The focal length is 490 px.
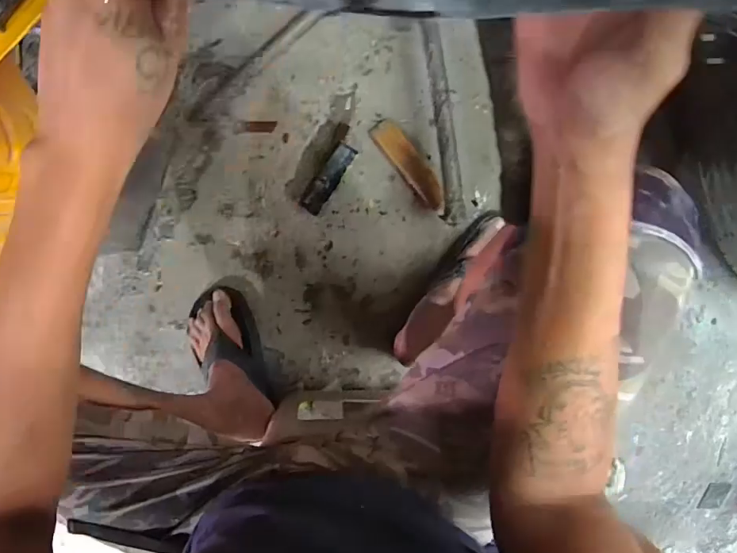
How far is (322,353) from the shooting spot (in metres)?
0.768

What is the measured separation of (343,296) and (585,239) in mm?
565

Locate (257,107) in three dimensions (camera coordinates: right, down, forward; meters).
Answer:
(-0.173, -0.268, 0.729)

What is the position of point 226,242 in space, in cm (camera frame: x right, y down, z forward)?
(-22.8, -5.3, 76.0)

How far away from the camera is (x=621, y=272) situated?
0.230 metres

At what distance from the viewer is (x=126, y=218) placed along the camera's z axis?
76.1 cm

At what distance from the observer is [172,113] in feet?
2.395

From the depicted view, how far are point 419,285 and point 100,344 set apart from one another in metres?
0.586

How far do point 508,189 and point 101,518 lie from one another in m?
0.472

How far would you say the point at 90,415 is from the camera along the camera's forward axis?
43.6 centimetres

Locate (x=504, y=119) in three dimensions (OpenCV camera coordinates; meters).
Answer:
(0.081, -0.086, 0.264)

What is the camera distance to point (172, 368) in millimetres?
799

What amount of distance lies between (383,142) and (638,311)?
0.529 metres

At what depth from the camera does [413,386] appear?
0.410 meters

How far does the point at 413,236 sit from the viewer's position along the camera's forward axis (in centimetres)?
75.5

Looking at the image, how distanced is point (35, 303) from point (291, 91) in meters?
0.611

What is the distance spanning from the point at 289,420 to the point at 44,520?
0.471 metres

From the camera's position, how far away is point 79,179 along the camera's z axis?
7.49 inches
